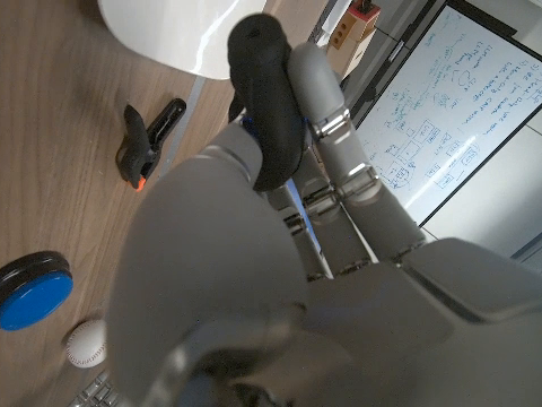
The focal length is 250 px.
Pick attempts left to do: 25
Depth of the whiteboard at (457,103) from the viewer? Round it. Answer: approximately 170cm
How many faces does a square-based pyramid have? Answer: A square-based pyramid has five faces.
what is distance of the surface at (1,130) to the camera
Round it. Answer: approximately 17cm
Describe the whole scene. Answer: A grey robotic hand holding a black object fills much of the view. On the wood-grain surface to the left are a black clamp with an orange tip, a round blue button-like object with a black base, and a white ball with red stitching. A board covered in handwriting and diagrams is in the background.
How far off is the surface at (510,199) from whoever took this picture? Round it. Answer: approximately 189cm
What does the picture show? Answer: A grey robotic hand grips a black object above a wood-grain surface with several items on it.
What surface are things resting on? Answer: They are resting on a brown wood-grain surface.
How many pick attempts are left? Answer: 25 pick attempts
